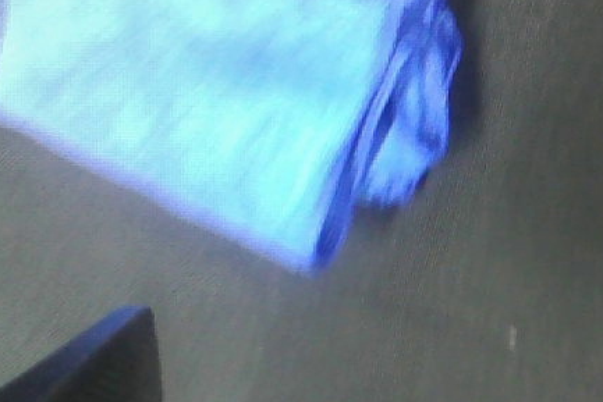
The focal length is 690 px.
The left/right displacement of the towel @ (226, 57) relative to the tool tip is 2 inches to the left.
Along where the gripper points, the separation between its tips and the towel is 5 inches.
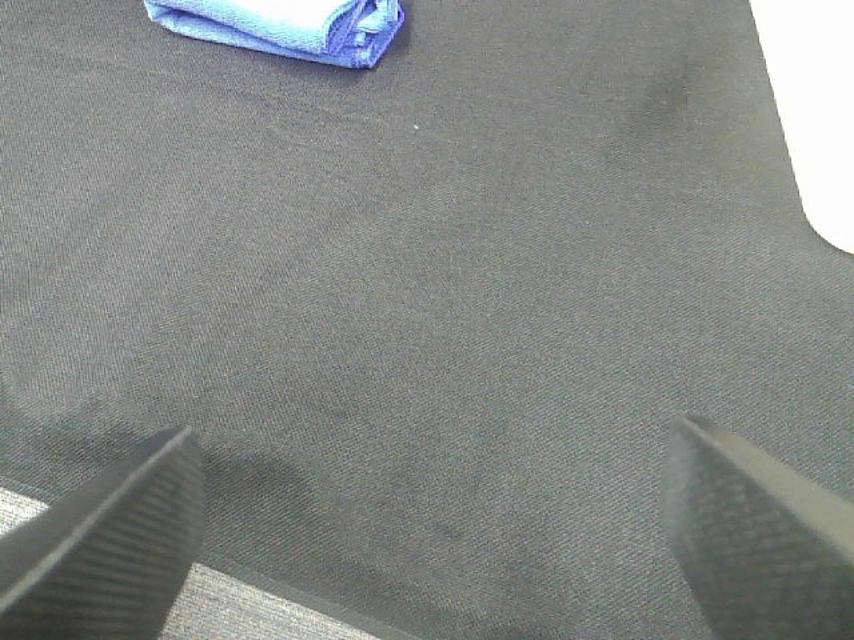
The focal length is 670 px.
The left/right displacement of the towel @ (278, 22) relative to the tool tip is 4 inches to the left.
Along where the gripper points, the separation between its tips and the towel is 16 inches.
